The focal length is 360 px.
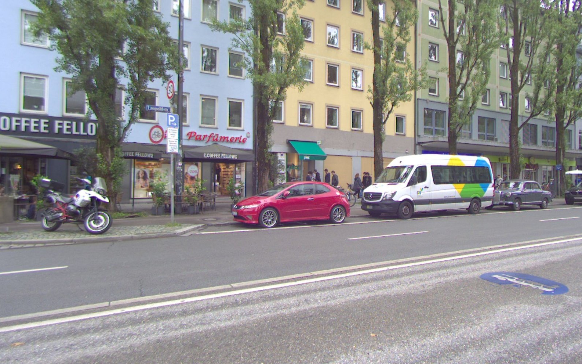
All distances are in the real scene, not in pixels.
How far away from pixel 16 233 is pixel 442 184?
14.4 metres

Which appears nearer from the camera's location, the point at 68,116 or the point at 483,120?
the point at 68,116

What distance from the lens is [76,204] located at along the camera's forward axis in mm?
9720

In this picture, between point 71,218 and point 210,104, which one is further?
point 210,104

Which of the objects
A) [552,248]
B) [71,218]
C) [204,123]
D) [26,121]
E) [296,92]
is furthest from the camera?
[296,92]

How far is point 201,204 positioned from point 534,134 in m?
37.4

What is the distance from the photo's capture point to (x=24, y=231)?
949cm

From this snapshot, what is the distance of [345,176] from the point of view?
26.6 meters

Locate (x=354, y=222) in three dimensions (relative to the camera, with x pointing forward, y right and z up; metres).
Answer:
(11.98, 2.13, -1.29)

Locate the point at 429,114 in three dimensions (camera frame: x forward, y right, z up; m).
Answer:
(30.74, 12.09, 5.60)

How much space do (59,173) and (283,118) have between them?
12890 millimetres

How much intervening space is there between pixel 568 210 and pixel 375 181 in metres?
9.46

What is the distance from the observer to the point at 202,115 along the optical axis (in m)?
22.0

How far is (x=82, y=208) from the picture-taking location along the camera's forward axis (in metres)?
9.82

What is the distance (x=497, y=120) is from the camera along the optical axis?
34.9 m

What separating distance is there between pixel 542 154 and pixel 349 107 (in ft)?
86.8

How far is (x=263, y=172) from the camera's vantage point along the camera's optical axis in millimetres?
17035

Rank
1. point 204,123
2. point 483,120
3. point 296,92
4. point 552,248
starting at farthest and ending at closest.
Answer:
point 483,120 > point 296,92 > point 204,123 > point 552,248

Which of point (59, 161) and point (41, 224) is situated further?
point (59, 161)

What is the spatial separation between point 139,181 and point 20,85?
6955mm

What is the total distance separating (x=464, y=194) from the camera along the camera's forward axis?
1575 cm

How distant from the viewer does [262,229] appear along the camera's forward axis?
34.7ft

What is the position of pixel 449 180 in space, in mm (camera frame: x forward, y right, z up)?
(15325, 6861, 81)
